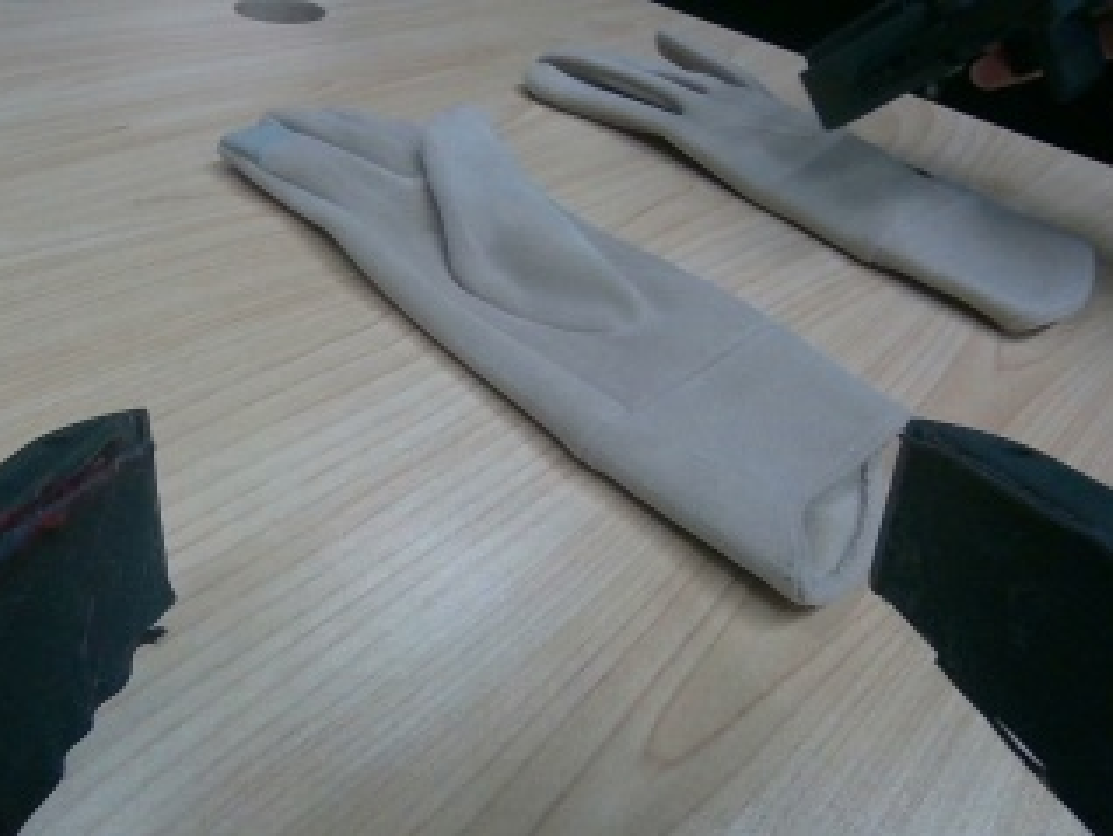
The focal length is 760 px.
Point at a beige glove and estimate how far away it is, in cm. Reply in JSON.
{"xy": [908, 222], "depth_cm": 28.4}
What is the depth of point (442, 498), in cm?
17.2
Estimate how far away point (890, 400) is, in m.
0.213
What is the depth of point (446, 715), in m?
0.134
